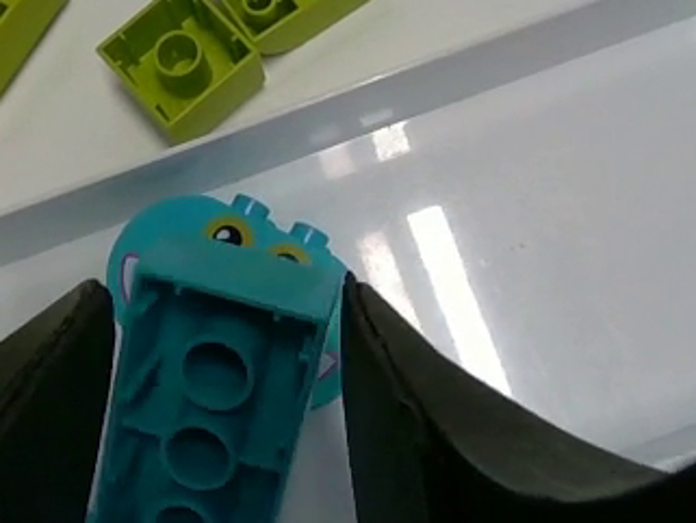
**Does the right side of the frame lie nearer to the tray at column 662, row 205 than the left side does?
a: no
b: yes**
b

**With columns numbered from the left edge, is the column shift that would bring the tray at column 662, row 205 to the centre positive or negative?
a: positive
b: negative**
b

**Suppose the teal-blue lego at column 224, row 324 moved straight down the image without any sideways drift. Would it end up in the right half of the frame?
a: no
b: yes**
a

